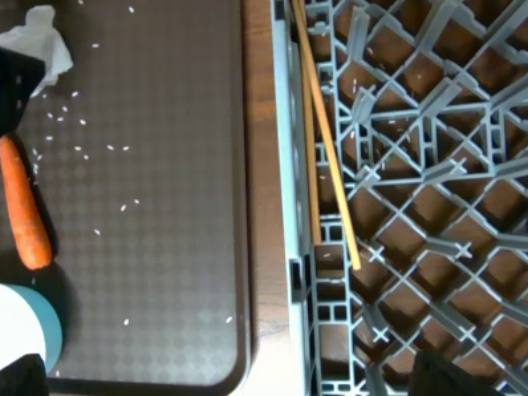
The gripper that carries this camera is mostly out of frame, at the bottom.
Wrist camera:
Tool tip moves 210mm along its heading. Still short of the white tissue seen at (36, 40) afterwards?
yep
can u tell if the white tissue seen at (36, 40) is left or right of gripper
left
